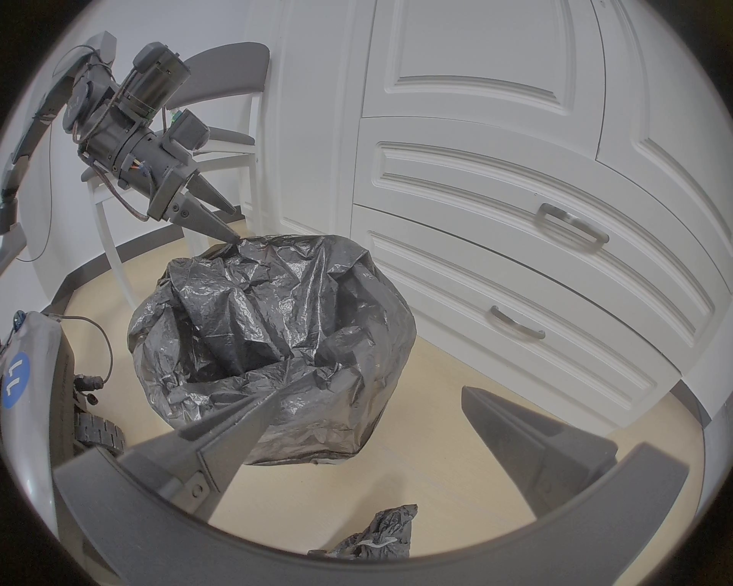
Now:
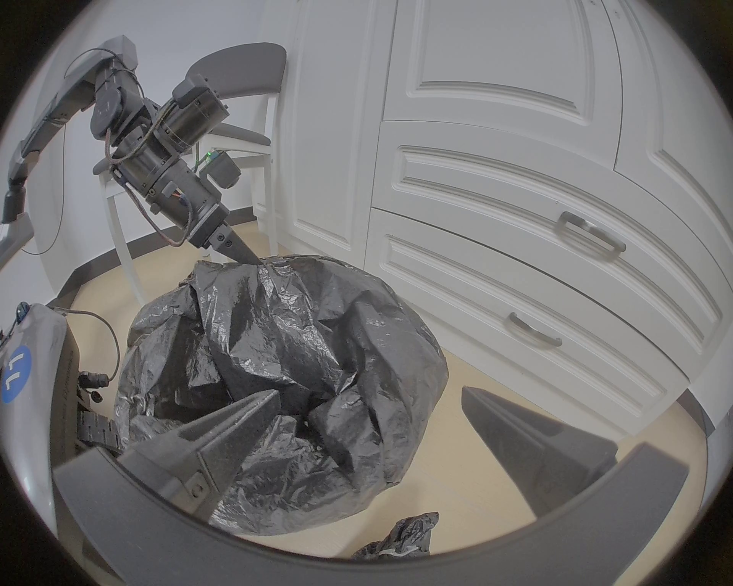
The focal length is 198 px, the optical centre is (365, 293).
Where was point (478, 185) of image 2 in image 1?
[456, 179]
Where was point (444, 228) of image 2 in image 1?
[424, 223]
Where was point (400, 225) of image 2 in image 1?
[381, 221]
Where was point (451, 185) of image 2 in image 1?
[429, 180]
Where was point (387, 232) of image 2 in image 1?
[369, 228]
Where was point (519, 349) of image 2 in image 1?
[502, 342]
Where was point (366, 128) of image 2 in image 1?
[346, 125]
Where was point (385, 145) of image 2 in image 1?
[365, 141]
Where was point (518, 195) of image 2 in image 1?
[496, 188]
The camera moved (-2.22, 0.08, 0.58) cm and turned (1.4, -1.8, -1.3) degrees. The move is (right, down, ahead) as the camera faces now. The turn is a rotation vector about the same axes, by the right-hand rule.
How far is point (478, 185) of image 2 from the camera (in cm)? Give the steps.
Same point in image 1: (456, 179)
Lens distortion: too large to triangulate
Estimated depth ≈ 26.2 cm
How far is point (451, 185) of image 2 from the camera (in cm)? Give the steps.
Same point in image 1: (429, 180)
Lens distortion: too large to triangulate
Estimated depth ≈ 29.1 cm
